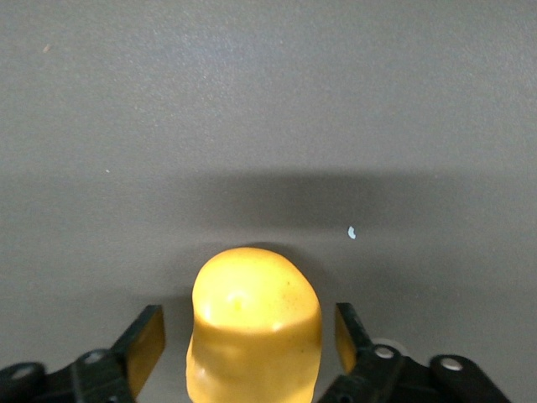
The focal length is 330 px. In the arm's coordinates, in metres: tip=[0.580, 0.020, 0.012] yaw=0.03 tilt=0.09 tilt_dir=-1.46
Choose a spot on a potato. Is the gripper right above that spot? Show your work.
Potato: pixel (256, 332)
Where the gripper would land: (250, 328)
Offset right in the picture ≈ 0.005 m
Offset up in the picture ≈ 0.017 m
Picture right, in the arm's axes = (cos(yaw), sin(yaw)) = (cos(0.03), sin(0.03)) = (1.000, 0.030)
Picture up, in the arm's axes = (-sin(yaw), cos(yaw)) = (-0.030, 1.000)
Move = offset right * picture right + offset up * picture up = 0.005 * (1.000, 0.030) + 0.017 * (-0.030, 1.000) = (0.004, 0.017) m
Goal = tip + move = (0.580, 0.020) + (0.004, 0.017) = (0.584, 0.037) m
Distance to move = sqrt(0.004^2 + 0.017^2) = 0.017 m
Lined up (within 0.02 m)? 0.017 < 0.02, so yes
